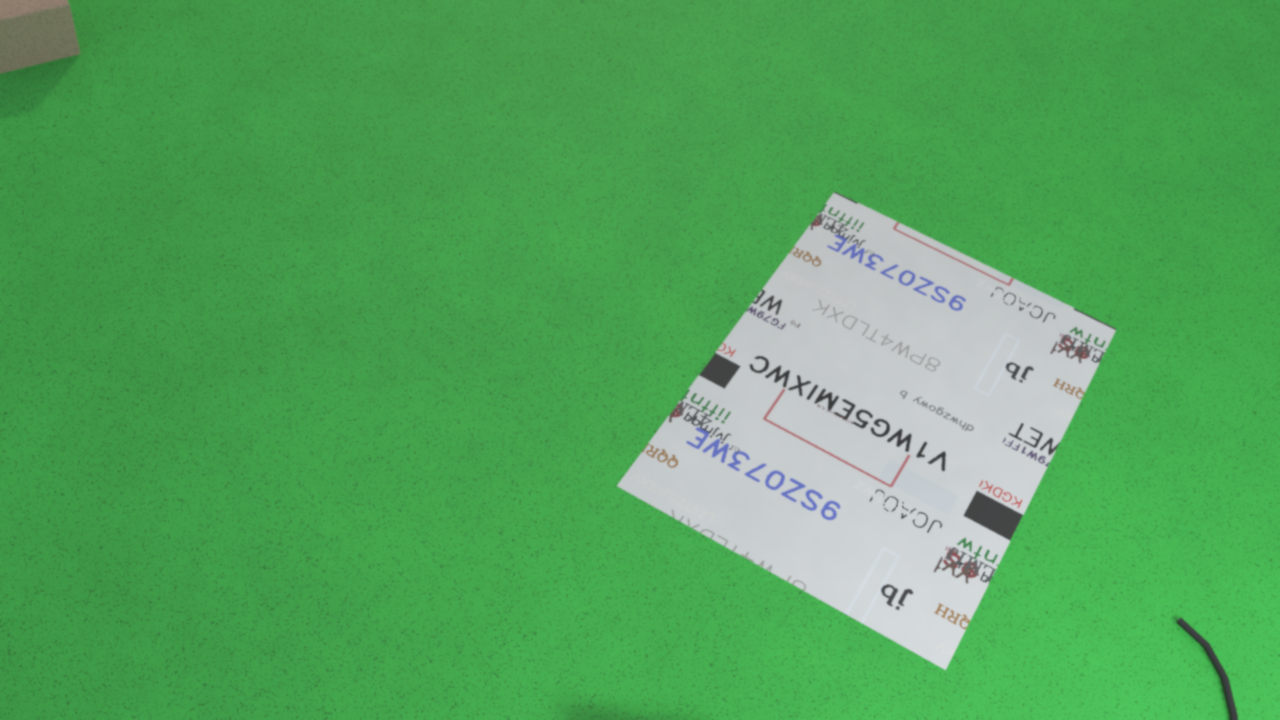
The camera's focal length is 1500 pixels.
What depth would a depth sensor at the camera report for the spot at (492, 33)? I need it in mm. Around 1103 millimeters.
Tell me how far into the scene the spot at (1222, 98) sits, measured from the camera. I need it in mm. Around 1159 millimeters.
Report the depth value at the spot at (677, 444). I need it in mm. Around 892 millimeters.
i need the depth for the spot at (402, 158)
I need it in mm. Around 1012 millimeters.
